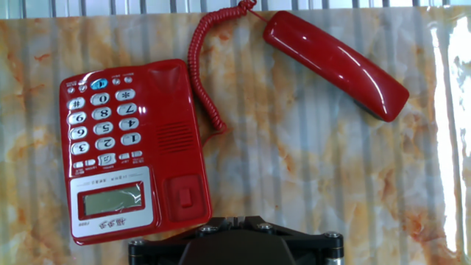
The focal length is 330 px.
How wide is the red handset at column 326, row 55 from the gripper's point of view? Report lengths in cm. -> The red handset at column 326, row 55 is approximately 4.5 cm in width.
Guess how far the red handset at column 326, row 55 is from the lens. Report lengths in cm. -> The range from the camera to the red handset at column 326, row 55 is 39.6 cm.
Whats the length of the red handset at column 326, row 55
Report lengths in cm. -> In the real world, the longest dimension of the red handset at column 326, row 55 is about 19.4 cm.
